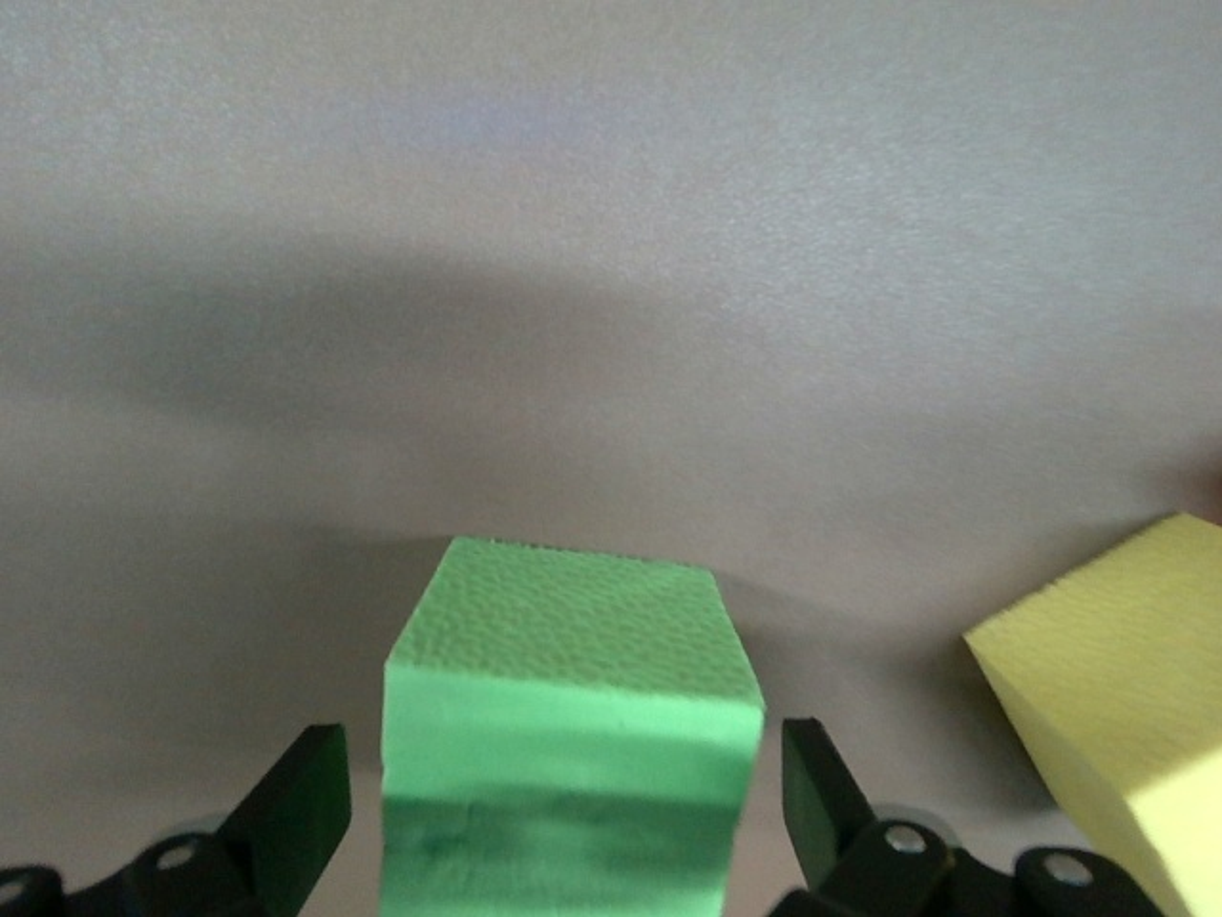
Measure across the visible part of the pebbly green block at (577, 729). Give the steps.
Real size ~ 5.9 cm
Endpoints: (384, 727), (760, 731)
Size in pixels = sqrt((760 - 384)**2 + (731 - 727)**2) = 376 px
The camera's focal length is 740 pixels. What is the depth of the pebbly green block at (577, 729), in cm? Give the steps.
Distance from the camera = focal length * real size / size in pixels = 740 * 5.9 / 376 = 11.6 cm
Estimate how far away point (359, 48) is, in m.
0.144
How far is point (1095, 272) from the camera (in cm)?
15.9
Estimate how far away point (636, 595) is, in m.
0.152
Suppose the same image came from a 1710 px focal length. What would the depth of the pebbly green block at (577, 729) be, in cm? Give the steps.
Distance from the camera = focal length * real size / size in pixels = 1710 * 5.9 / 376 = 26.8 cm
